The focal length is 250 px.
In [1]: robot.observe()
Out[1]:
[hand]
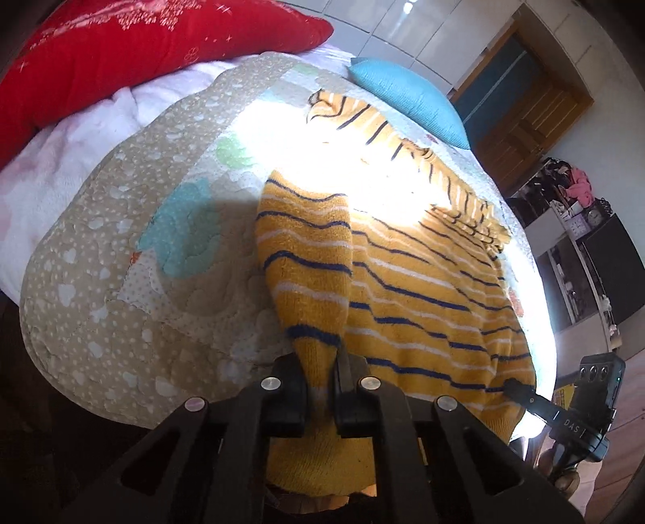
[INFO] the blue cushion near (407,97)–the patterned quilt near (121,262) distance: 0.731 metres.
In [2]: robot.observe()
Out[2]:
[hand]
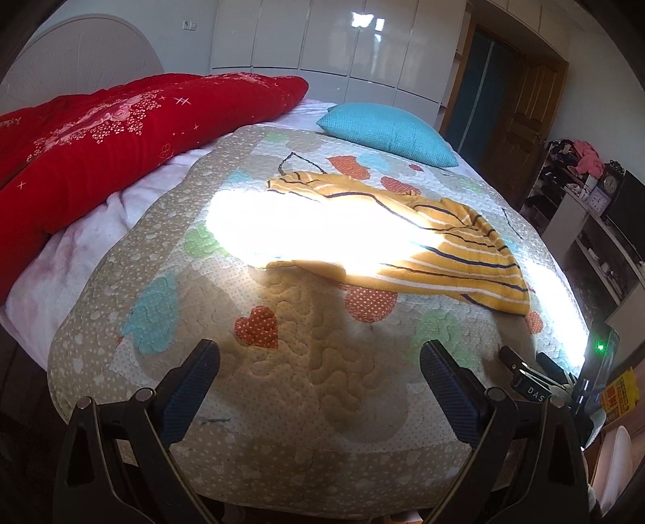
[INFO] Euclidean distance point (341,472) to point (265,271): 0.212 metres.
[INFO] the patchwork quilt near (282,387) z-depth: 0.178 metres.
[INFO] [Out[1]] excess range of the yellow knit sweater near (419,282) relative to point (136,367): 0.109 metres.
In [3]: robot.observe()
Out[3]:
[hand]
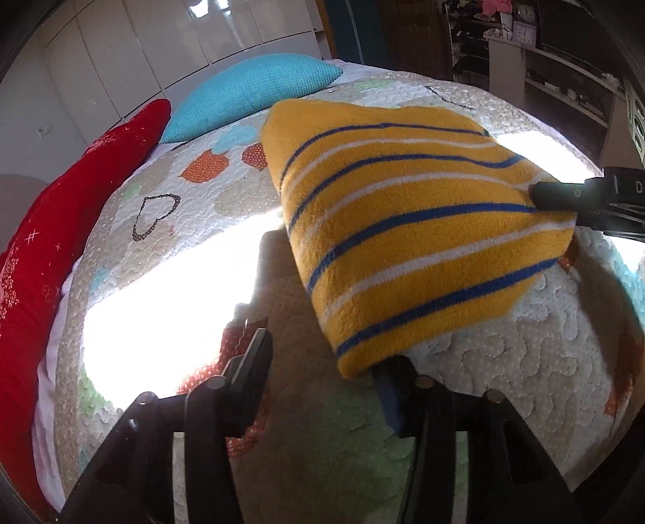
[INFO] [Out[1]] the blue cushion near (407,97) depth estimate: 0.535 metres.
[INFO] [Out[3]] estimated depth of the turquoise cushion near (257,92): 0.422 metres.
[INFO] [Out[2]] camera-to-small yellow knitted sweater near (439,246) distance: 0.287 metres.
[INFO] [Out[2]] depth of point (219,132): 0.539 metres.
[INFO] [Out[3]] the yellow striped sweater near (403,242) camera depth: 0.101 metres.
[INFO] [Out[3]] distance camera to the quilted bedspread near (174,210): 0.314 metres.
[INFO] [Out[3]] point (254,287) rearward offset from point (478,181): 0.069 metres.
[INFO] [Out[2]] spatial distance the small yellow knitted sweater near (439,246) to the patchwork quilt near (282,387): 0.244 metres.
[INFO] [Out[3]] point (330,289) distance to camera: 0.108 metres.
